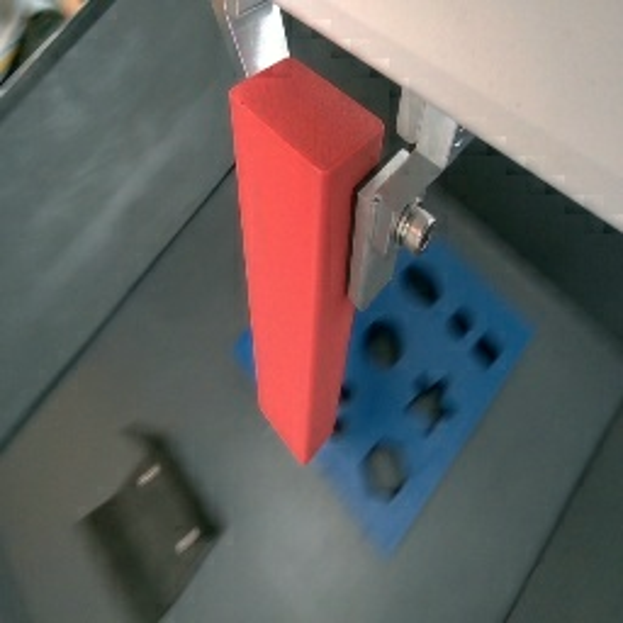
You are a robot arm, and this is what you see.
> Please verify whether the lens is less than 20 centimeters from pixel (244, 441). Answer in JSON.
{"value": false}
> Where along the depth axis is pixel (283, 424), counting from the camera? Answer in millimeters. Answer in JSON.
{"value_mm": 213}
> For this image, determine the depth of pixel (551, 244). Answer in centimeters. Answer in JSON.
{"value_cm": 41.5}
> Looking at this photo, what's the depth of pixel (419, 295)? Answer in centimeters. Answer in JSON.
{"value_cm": 46.2}
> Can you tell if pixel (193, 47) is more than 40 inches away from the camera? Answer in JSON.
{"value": false}
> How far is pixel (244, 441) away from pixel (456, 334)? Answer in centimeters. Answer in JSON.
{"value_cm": 26.2}
